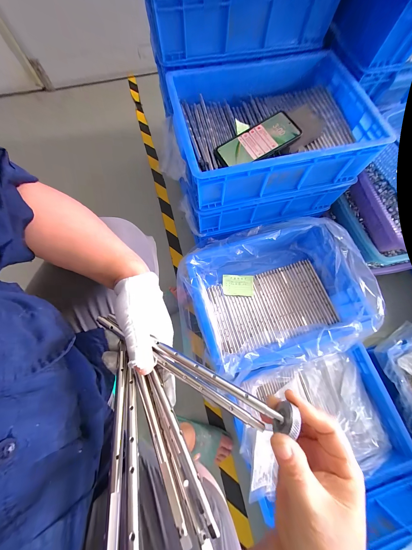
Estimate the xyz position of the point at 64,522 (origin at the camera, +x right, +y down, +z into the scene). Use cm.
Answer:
(-10.2, 17.9, 14.0)

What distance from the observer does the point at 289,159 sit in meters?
0.362

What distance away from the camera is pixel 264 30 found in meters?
0.423

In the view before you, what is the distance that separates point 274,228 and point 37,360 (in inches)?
21.57

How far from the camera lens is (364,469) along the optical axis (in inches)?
18.56

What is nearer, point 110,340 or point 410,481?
point 110,340

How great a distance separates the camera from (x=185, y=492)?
0.158 metres

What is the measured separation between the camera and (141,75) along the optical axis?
1077 millimetres

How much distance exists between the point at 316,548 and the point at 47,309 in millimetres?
295

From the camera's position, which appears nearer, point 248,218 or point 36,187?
point 36,187

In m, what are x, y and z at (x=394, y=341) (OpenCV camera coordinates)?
(0.543, 0.192, 0.556)

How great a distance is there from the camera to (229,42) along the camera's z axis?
0.425m

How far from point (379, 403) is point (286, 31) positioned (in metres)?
0.946

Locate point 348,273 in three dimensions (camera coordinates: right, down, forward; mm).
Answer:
(364, -5, 493)

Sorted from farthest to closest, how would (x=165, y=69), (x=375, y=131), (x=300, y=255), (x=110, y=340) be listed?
(x=300, y=255) → (x=165, y=69) → (x=375, y=131) → (x=110, y=340)

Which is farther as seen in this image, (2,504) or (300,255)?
(300,255)

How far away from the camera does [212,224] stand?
524mm

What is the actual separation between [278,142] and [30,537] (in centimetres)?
56.9

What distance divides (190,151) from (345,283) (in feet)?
1.584

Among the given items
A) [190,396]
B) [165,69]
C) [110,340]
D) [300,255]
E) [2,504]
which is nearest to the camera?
[2,504]

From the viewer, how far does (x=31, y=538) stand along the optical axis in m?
0.121

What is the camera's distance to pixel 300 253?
606mm

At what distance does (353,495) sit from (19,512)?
0.231m
